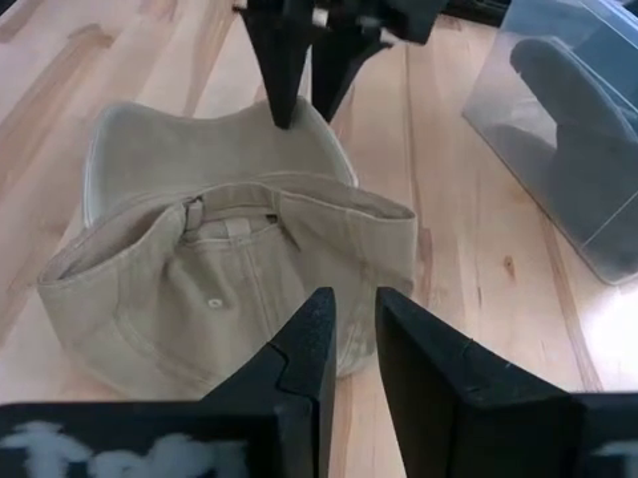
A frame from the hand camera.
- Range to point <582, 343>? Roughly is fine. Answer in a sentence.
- Point <582, 343> has a depth from the camera of 12 in.
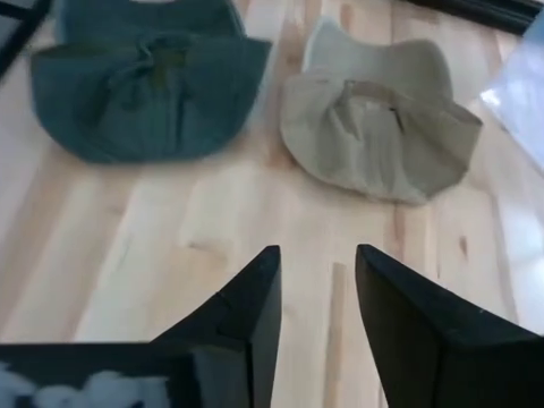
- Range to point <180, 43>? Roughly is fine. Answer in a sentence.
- Point <180, 43> has a depth from the camera of 15 in.
